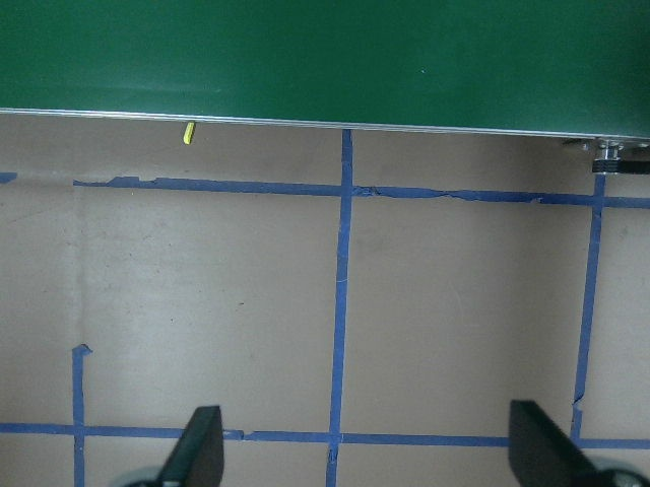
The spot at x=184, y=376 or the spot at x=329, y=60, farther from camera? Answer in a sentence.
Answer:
In terms of distance to the camera, between the spot at x=184, y=376 and the spot at x=329, y=60 the larger belongs to the spot at x=184, y=376.
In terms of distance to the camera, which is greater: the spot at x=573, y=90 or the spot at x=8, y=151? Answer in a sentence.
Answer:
As for the spot at x=573, y=90 and the spot at x=8, y=151, the farther away is the spot at x=8, y=151.
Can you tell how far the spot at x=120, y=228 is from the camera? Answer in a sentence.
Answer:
The picture puts the spot at x=120, y=228 at a depth of 441 mm.
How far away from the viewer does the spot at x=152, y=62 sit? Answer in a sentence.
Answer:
The spot at x=152, y=62 lies at roughly 359 mm from the camera.
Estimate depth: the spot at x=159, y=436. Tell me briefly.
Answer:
The spot at x=159, y=436 sits 463 mm from the camera.
